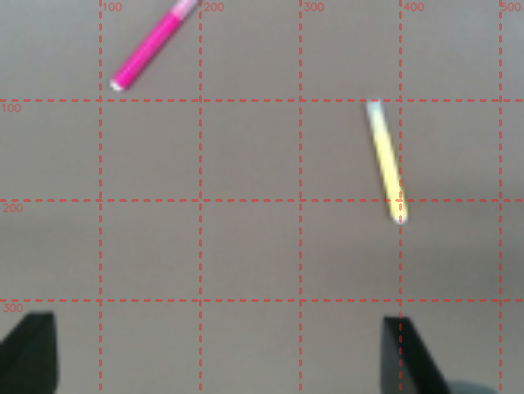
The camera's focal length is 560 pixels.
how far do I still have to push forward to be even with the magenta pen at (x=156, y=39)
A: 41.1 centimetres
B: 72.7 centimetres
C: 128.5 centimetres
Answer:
A
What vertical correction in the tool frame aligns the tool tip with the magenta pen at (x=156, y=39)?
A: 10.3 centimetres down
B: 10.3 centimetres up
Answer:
B
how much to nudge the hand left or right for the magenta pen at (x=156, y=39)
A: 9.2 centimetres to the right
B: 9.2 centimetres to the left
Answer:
B
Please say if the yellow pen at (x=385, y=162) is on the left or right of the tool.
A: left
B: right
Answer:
B
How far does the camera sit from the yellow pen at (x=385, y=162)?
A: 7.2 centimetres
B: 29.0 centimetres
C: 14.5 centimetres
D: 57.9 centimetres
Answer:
D
